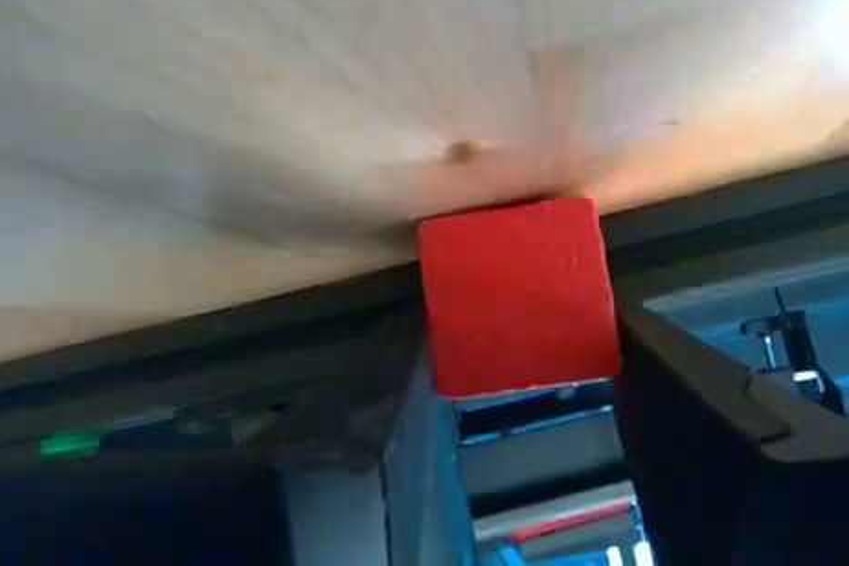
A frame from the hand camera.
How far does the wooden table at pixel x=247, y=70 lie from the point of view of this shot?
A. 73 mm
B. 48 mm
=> B
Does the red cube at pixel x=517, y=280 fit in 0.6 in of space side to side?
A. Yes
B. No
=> B
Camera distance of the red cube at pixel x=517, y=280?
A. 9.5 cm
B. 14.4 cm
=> A
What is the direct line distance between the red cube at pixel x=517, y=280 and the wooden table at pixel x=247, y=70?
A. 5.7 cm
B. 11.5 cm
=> A
